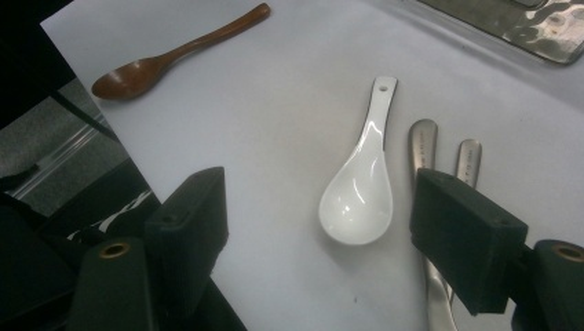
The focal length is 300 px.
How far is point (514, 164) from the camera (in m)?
0.184
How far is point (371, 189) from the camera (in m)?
0.191
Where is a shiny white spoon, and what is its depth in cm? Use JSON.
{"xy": [356, 210], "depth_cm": 18.3}
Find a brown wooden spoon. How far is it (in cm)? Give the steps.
Pixel: (127, 82)
Edge pixels: (97, 96), (263, 19)
Apparent size = √((263 − 97)² + (96 − 19)²) = 183 px
Real size ≈ 17.3 cm
Depth = focal length × real size ÷ apparent size = 300 × 17.3 ÷ 183 = 28.4 cm
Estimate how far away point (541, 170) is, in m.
0.180
